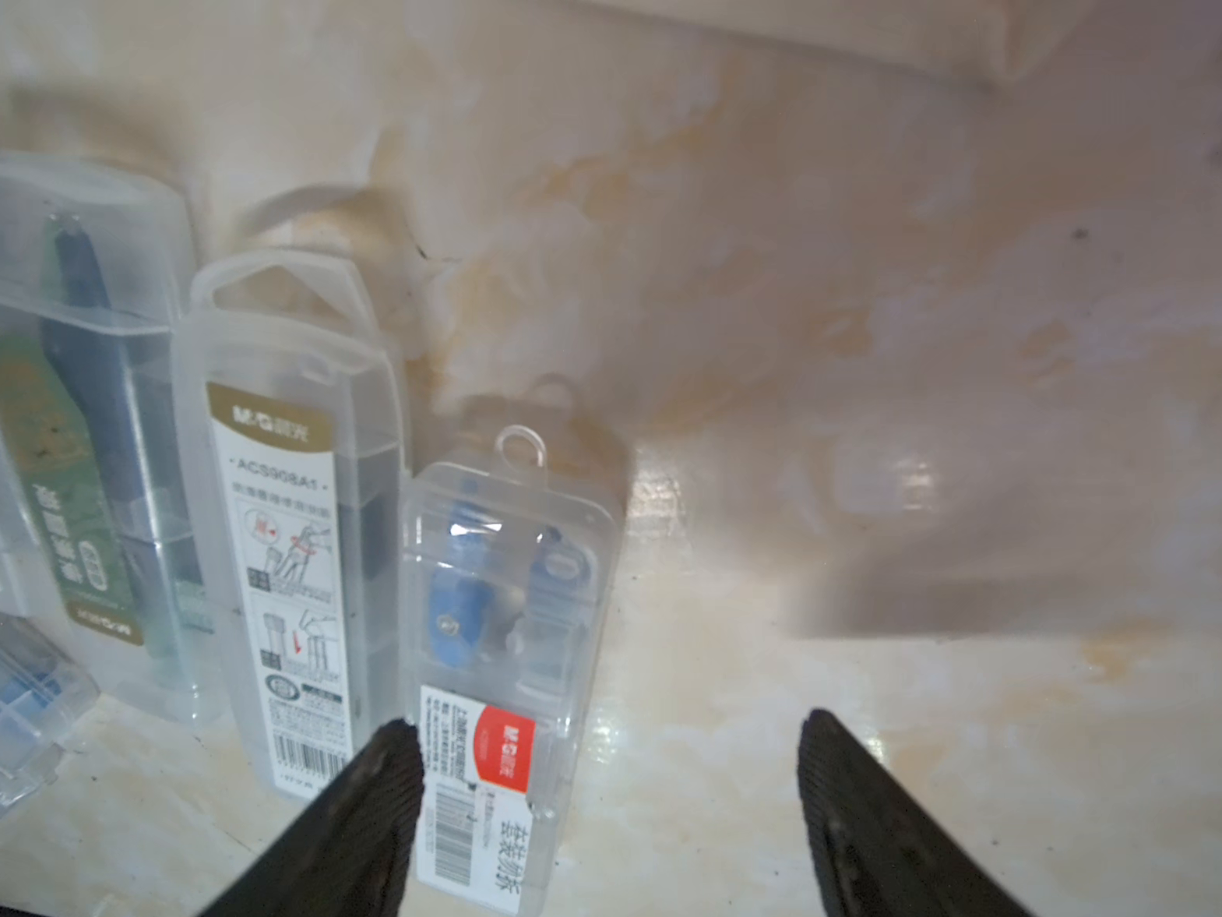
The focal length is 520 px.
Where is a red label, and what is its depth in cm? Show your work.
Position in the image: (505, 731)
Endpoints: (474, 745), (531, 752)
Size in pixels = sqrt((531 - 474)^2 + (752 - 745)^2) = 57 px
Physical size: about 1.3 cm
Depth = focal length * physical size / size in pixels = 520 * 1.3 / 57 = 11.9 cm
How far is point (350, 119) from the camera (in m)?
0.09
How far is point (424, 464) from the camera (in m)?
0.11
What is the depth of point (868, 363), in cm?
8.5
